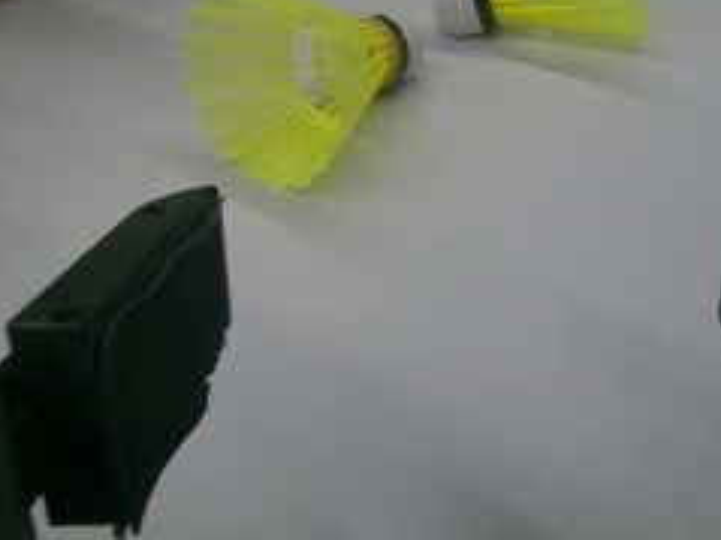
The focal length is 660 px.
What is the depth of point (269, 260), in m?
0.18
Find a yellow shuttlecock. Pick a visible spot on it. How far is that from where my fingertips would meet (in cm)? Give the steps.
Where the fingertips would meet: at (469, 228), depth: about 11.2 cm
Yellow shuttlecock: at (260, 107), depth: about 22.3 cm
Forward = object depth - fingertip depth = 22.3 - 11.2 = 11.1 cm
Right of the fingertips: about -6.2 cm
Down from the fingertips: about -3.3 cm
Distance = sqrt(forward^2 + right^2 + down^2) = sqrt(11.1^2 + (-6.2)^2 + (-3.3)^2) = 13.1 cm
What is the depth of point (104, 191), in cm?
20.9
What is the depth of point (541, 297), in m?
0.17
